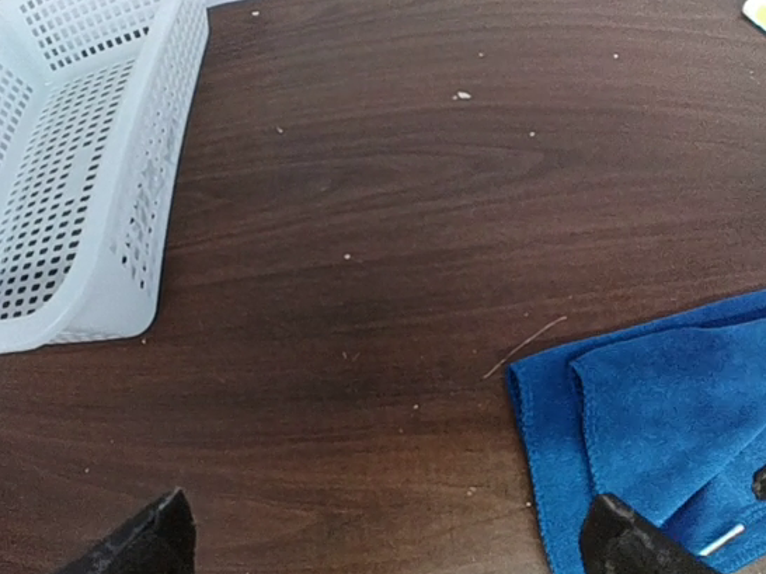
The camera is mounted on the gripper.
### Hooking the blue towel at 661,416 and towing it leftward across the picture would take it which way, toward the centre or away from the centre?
Toward the centre

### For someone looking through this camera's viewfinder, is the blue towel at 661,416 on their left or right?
Right

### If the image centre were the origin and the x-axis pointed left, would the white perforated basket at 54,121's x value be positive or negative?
Positive

